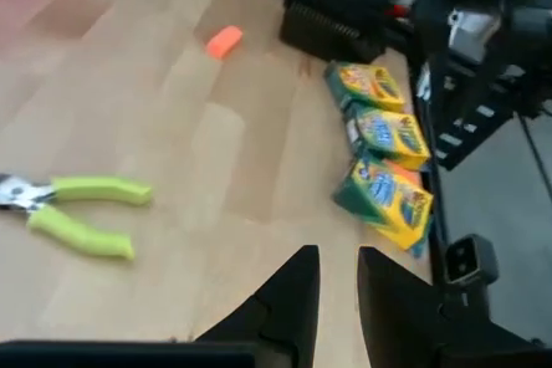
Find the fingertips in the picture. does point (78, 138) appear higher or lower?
higher

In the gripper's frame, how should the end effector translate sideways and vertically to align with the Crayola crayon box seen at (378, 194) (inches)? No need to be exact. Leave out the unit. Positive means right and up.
3, -4

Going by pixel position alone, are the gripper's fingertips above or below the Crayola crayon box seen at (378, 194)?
below

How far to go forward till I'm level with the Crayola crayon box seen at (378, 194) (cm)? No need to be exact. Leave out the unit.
31

